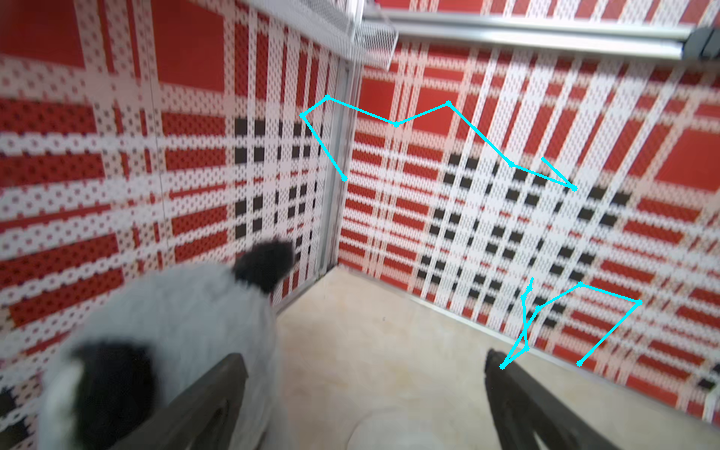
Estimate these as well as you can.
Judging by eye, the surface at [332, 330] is 41 cm from the camera.
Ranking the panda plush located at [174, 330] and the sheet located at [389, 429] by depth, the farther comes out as the sheet.
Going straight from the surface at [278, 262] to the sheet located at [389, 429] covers 25 cm.
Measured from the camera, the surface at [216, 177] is 30 cm away.
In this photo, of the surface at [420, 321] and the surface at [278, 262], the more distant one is the surface at [420, 321].
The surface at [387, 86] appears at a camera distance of 46 cm.
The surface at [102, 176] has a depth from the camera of 21 cm.
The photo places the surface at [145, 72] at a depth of 21 cm.
